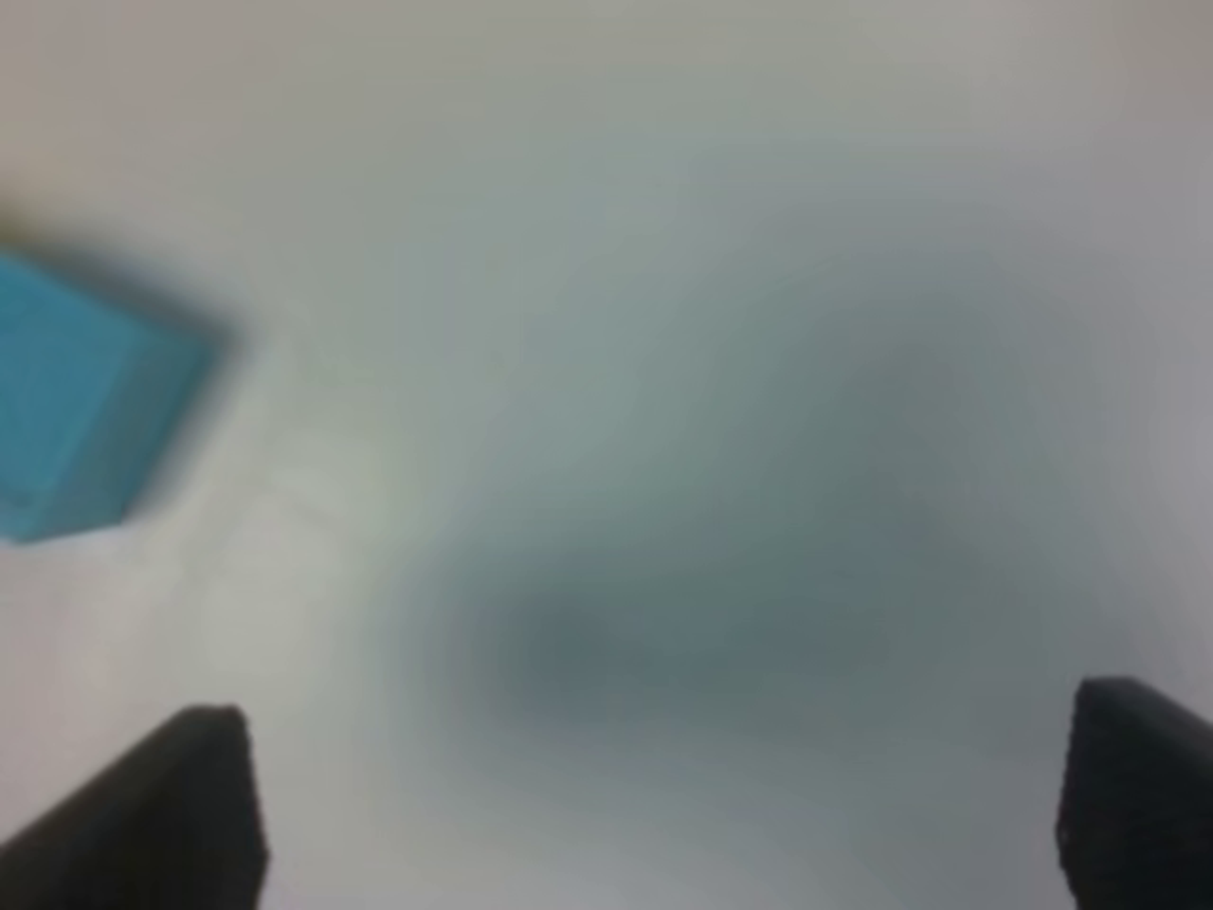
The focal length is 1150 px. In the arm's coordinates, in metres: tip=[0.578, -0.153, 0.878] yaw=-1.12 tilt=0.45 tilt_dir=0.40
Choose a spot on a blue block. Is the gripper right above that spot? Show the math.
Blue block: at (99, 380)
Going straight down, the gripper lands at: (586, 635)
Error right in the picture ~ -0.084 m
Error up in the picture ~ 0.046 m
Picture right, in the arm's axes = (cos(yaw), sin(yaw)) = (cos(-1.12), sin(-1.12)) = (0.436, -0.900)
Picture up, in the arm's axes = (-sin(yaw), cos(yaw)) = (0.900, 0.436)
Move = error right * picture right + error up * picture up = -0.084 * (0.436, -0.900) + 0.046 * (0.900, 0.436) = (0.005, 0.096) m
New position = tip + move = (0.578, -0.153) + (0.005, 0.096) = (0.583, -0.057) m
Length of the move = sqrt(0.005**2 + 0.096**2) = 0.096 m
Lined up (within 0.02 m)? 0.096 >= 0.02, so no
